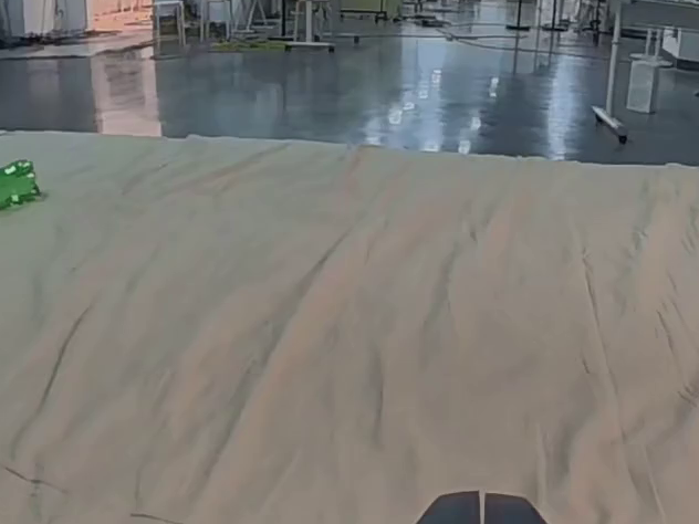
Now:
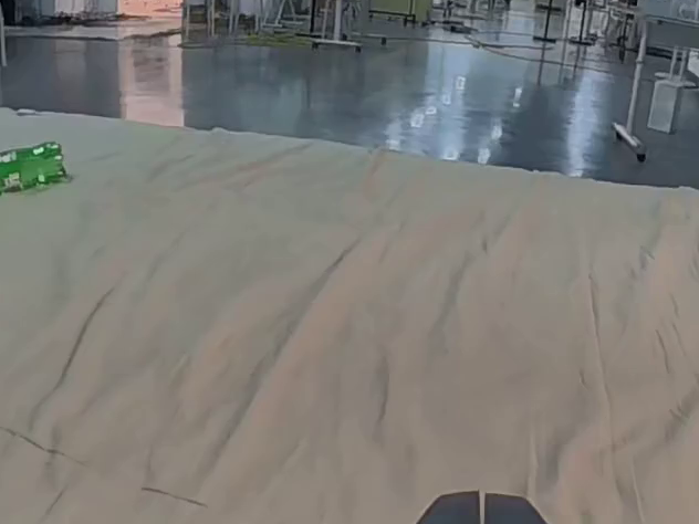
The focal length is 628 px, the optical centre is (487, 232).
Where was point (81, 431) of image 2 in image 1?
[65, 457]
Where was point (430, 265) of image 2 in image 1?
[418, 259]
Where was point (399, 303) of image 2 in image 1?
[389, 300]
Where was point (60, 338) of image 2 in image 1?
[39, 361]
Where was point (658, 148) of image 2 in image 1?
[639, 129]
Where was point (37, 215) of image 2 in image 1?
[12, 235]
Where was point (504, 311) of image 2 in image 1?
[498, 300]
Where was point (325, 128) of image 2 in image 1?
[303, 130]
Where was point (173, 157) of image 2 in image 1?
[147, 167]
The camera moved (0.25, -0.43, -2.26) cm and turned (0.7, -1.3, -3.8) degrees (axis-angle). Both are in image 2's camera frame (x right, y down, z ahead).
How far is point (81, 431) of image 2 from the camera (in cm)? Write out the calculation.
Match in image 1: (65, 457)
Lens distortion: too large to triangulate
Depth by eye: about 35.9 cm
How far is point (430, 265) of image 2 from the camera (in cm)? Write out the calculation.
Match in image 1: (418, 259)
Lens distortion: small
With the camera's turn undone = (418, 259) rotated by (-0.7, 1.3, 3.8) degrees = (430, 262)
Parallax in y = 262 - 265 = -3 px, too small to triangulate
Depth by eye: about 66.4 cm
